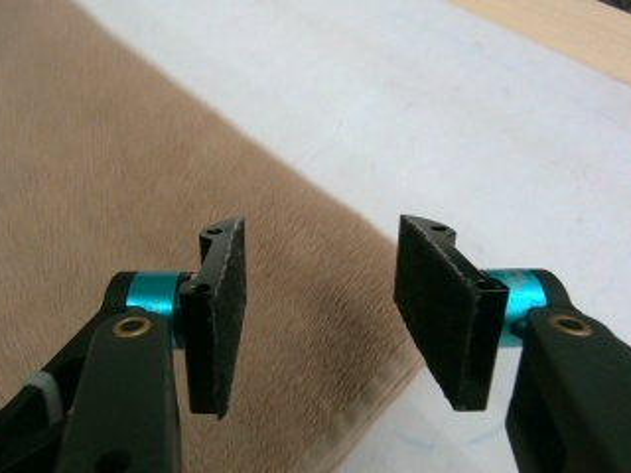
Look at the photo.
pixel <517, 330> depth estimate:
7.9 cm
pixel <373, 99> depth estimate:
22.4 cm
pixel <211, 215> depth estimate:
15.9 cm
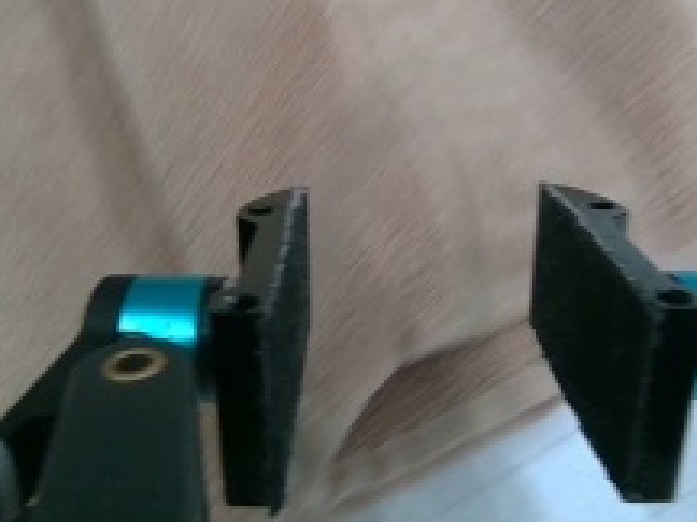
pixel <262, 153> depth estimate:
16.6 cm
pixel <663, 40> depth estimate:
17.2 cm
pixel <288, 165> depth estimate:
16.3 cm
